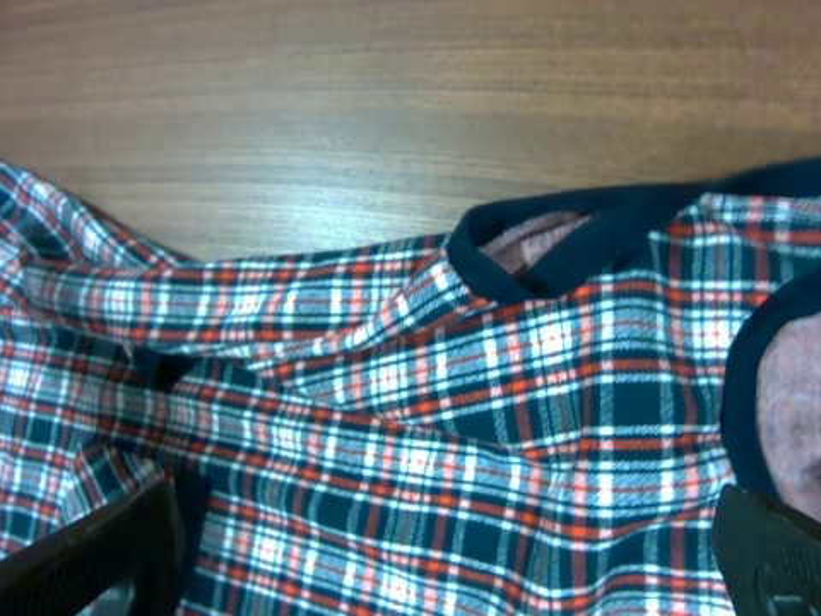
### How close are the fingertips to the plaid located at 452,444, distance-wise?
215 mm.

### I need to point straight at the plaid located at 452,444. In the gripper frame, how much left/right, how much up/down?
5 mm left / 125 mm down.

